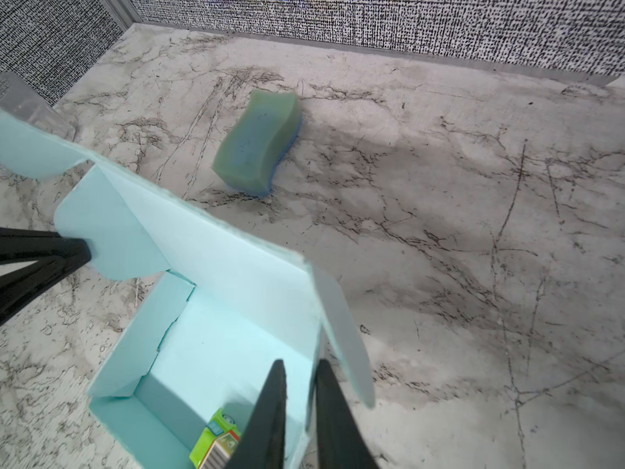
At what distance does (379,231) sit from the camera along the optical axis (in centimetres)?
23.7

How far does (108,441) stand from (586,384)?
35.1 centimetres

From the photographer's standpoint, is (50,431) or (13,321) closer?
(50,431)

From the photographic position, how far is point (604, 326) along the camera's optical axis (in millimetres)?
180

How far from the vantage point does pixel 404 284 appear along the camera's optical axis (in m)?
0.216

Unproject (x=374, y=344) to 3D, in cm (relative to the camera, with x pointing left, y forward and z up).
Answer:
(-4.6, 20.4, -7.8)

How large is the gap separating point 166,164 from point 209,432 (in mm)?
288

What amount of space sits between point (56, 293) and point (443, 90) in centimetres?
48.0

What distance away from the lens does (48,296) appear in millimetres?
292

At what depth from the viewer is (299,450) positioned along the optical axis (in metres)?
0.159

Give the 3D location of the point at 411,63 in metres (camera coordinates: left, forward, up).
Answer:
(-0.114, 0.303, 0.185)

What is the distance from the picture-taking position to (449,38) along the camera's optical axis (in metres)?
0.306

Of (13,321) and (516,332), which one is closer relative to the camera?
(516,332)

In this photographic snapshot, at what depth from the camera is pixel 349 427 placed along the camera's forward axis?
0.065m

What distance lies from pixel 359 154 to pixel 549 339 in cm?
19.9

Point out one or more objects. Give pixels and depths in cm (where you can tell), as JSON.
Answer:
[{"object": "small toy truck", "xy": [217, 438], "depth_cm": 17.2}, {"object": "paper box", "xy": [229, 284]}]

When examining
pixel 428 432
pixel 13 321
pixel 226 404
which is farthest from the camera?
pixel 13 321

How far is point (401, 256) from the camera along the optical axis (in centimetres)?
22.4
